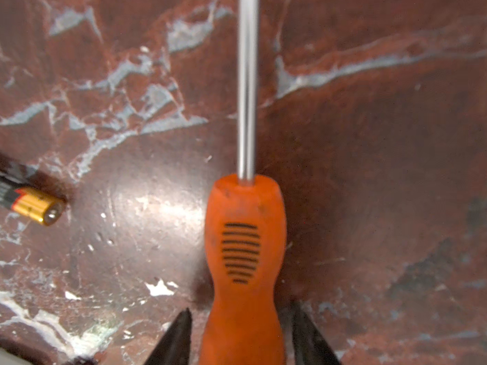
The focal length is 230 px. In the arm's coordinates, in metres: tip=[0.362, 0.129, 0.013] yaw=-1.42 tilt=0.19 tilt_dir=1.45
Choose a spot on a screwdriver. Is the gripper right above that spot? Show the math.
Screwdriver: at (244, 239)
Where the gripper would land: (236, 323)
Error right in the picture ~ 0.004 m
Error up in the picture ~ 0.047 m
Picture right, in the arm's axes = (cos(yaw), sin(yaw)) = (cos(-1.42), sin(-1.42)) = (0.150, -0.989)
Picture up, in the arm's axes = (-sin(yaw), cos(yaw)) = (0.989, 0.150)
Move = error right * picture right + error up * picture up = 0.004 * (0.150, -0.989) + 0.047 * (0.989, 0.150) = (0.047, 0.003) m
Goal = tip + move = (0.362, 0.129) + (0.047, 0.003) = (0.409, 0.132) m
Distance to move = sqrt(0.047**2 + 0.003**2) = 0.047 m
Lined up (within 0.02 m)? 0.047 >= 0.02, so no
